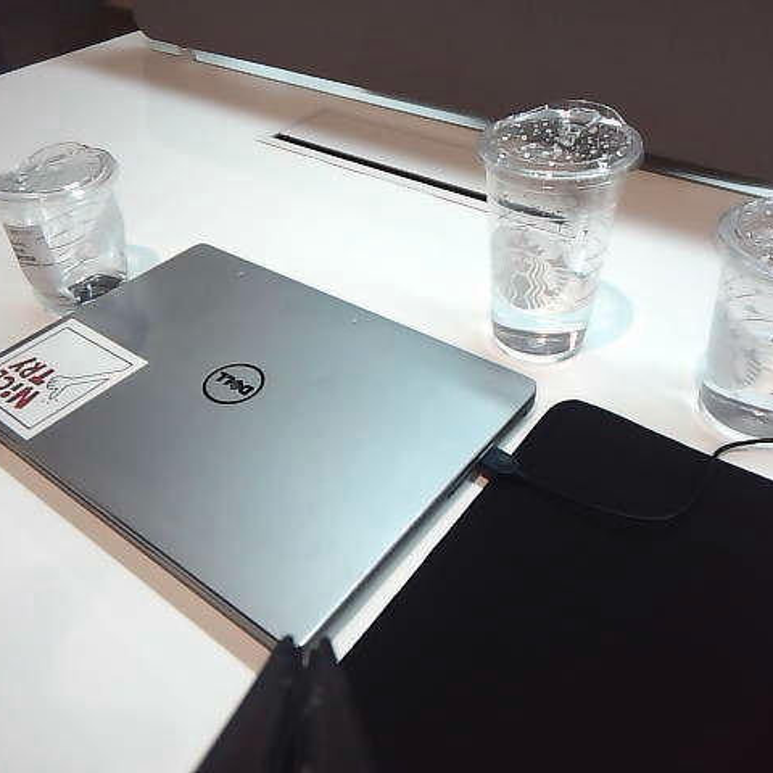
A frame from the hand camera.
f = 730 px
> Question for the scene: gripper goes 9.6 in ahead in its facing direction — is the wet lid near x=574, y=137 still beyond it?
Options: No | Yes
Yes
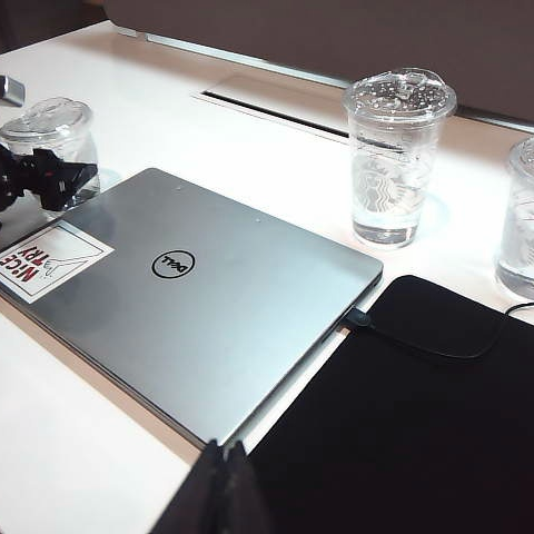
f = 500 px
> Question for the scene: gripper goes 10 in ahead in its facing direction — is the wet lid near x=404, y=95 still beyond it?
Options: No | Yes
Yes
